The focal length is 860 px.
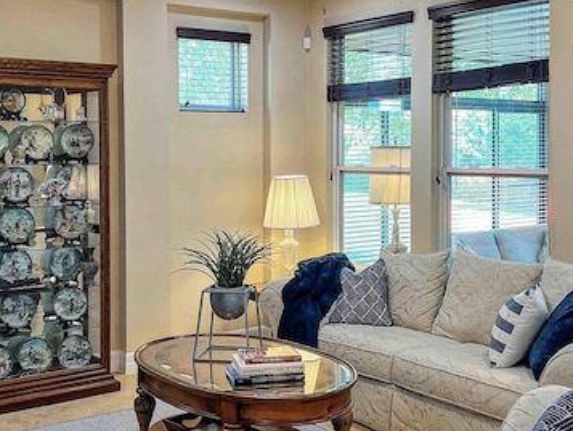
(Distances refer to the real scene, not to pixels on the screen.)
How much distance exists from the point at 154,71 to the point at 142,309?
1.59m

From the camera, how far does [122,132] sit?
573cm

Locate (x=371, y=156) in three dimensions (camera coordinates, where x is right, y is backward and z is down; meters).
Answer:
(0.59, -6.02, -0.40)

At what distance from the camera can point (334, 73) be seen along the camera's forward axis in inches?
250

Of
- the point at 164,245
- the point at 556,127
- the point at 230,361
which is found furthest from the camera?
the point at 164,245

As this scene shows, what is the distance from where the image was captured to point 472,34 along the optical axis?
527 cm

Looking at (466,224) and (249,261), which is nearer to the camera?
(249,261)

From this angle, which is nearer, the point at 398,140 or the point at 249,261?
the point at 249,261

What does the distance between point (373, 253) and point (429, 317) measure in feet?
4.79

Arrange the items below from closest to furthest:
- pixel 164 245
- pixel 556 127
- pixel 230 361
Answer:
pixel 230 361 → pixel 556 127 → pixel 164 245

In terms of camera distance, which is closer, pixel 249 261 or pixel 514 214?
pixel 249 261

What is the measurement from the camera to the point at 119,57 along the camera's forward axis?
225 inches

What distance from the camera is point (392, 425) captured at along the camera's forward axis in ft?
14.4

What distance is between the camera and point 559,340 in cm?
375

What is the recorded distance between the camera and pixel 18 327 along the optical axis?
5.15m

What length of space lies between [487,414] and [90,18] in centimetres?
356

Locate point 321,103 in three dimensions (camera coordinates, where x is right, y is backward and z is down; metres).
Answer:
(0.26, -6.45, -0.82)

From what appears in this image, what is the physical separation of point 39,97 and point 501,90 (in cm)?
275

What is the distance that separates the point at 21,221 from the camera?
5149 mm

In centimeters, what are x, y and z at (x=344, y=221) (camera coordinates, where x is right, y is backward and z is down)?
(43, -640, 4)

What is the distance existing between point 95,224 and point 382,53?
225 centimetres

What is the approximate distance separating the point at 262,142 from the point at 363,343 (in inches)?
92.2

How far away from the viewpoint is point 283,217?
19.0ft
